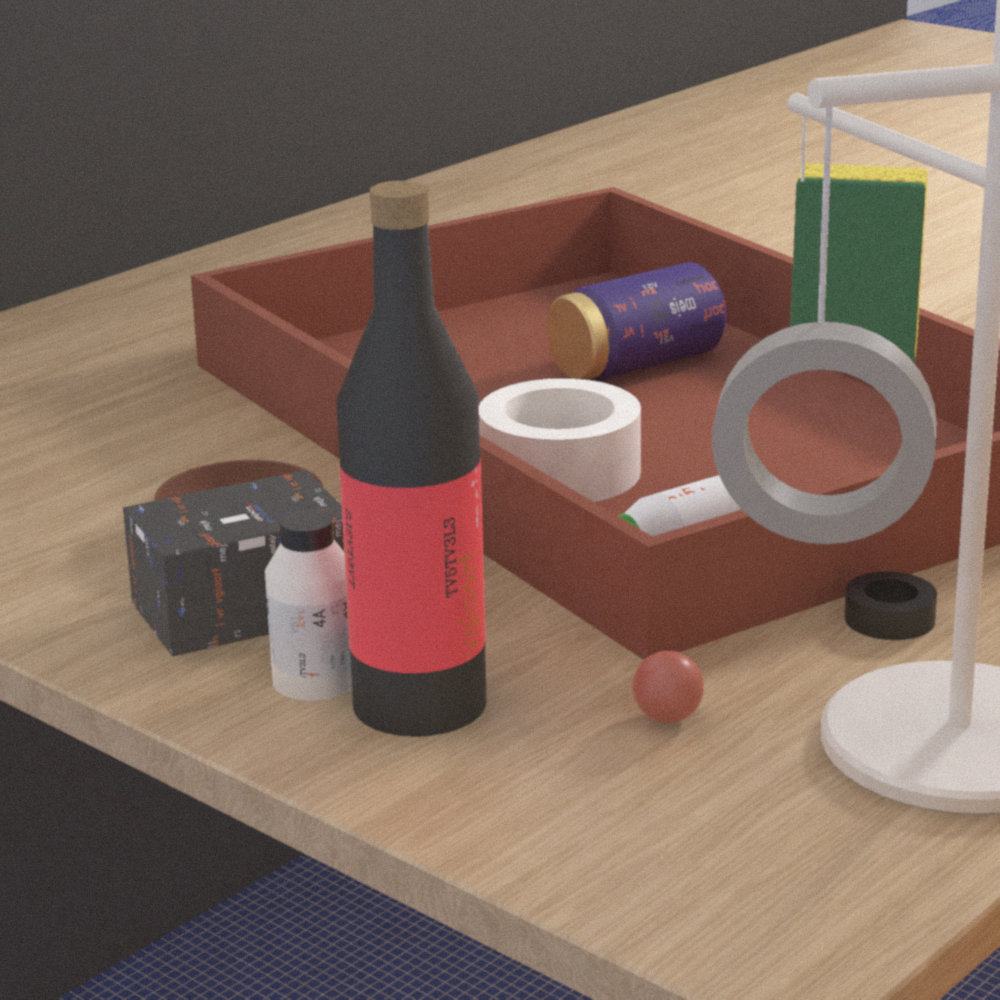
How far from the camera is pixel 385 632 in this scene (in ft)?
4.053

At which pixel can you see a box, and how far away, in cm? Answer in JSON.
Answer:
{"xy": [214, 557], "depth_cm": 133.7}

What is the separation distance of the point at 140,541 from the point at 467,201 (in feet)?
2.946

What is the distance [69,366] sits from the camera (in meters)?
1.799

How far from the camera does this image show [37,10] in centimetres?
186.9

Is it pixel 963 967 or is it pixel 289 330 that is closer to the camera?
pixel 963 967

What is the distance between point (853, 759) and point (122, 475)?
0.620 meters

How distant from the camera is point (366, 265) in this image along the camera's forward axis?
1.836m

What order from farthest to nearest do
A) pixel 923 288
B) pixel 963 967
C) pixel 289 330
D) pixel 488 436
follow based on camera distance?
pixel 923 288 → pixel 289 330 → pixel 488 436 → pixel 963 967

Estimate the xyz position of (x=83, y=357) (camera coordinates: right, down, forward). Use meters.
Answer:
(-0.332, -0.113, 1.817)

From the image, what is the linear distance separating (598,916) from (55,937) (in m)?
1.181

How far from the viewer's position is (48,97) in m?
1.900

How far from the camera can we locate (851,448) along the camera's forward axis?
1608 millimetres

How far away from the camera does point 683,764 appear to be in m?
1.225

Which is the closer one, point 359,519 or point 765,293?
point 359,519

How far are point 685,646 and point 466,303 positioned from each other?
0.628 m

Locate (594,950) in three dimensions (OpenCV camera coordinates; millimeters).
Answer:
(45, 212, 1074)

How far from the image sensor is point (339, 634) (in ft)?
4.225
